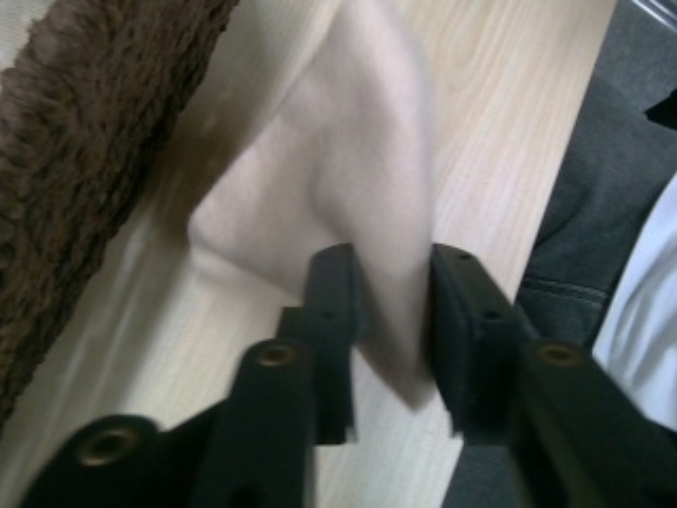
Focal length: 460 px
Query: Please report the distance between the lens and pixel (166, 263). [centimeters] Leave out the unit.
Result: 17.8
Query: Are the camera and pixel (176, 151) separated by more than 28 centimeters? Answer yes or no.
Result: No.
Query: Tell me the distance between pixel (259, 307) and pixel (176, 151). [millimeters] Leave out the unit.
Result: 70
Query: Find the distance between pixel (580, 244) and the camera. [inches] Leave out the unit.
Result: 13.0
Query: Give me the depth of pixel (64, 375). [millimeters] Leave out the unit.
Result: 167
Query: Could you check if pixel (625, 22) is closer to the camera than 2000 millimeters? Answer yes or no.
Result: Yes.
